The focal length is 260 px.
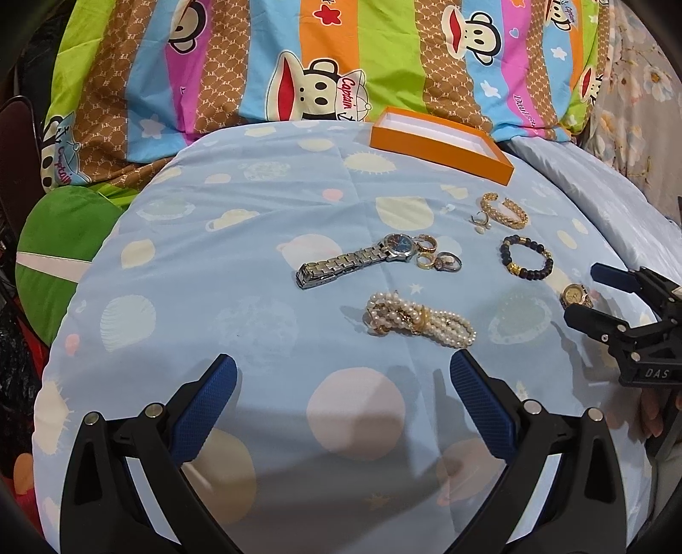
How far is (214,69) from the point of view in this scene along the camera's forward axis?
0.397 metres

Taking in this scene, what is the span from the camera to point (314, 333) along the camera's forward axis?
0.456 ft

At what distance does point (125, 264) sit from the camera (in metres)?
0.159

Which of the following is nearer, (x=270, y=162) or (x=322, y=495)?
(x=322, y=495)

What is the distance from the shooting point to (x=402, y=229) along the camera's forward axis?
20.5cm

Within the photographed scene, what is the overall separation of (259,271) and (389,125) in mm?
393

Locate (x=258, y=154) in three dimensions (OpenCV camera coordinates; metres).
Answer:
(-0.102, -0.152, 0.289)

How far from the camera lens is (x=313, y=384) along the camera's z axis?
0.120 meters

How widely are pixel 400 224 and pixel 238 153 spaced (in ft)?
0.754

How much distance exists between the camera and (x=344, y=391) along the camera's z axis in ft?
0.388

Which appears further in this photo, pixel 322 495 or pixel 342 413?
pixel 342 413

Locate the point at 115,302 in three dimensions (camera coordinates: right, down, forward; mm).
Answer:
(-160, 18, 135)

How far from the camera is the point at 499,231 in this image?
220 millimetres

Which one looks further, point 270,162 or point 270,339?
point 270,162

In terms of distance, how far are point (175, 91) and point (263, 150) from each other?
1.233 feet

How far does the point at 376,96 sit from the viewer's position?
459 millimetres

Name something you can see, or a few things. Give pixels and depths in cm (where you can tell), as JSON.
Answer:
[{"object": "open orange box", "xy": [439, 145], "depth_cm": 29.6}, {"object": "light blue cushion", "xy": [256, 264], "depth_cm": 16.9}, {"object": "gold watch", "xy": [576, 296]}, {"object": "striped cartoon-monkey blanket", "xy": [299, 64], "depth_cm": 38.1}, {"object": "dark bead bracelet", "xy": [527, 256]}, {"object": "silver watch", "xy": [354, 260], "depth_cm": 17.2}]

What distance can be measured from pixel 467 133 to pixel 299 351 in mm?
517
